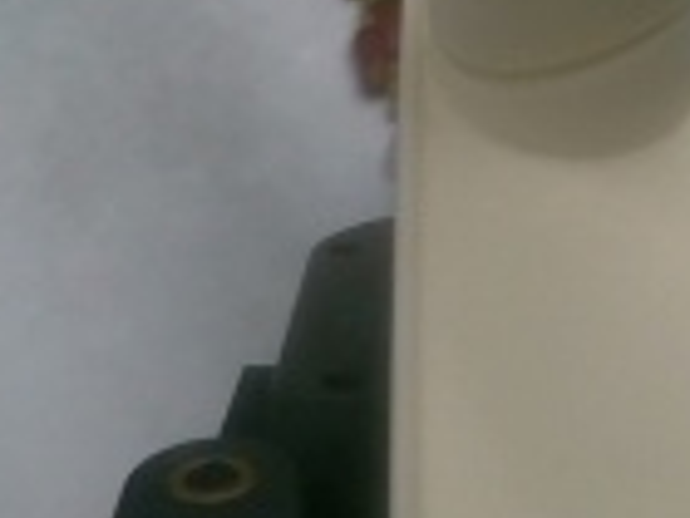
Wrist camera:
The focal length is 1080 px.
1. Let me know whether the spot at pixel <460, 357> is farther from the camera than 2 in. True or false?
True
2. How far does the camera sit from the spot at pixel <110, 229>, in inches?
~7.4 in
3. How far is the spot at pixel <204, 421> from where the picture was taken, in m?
~0.169 m
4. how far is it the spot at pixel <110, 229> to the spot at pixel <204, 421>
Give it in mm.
~41 mm
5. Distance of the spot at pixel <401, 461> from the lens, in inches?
~3.0 in
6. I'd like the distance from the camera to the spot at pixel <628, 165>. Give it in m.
~0.089 m
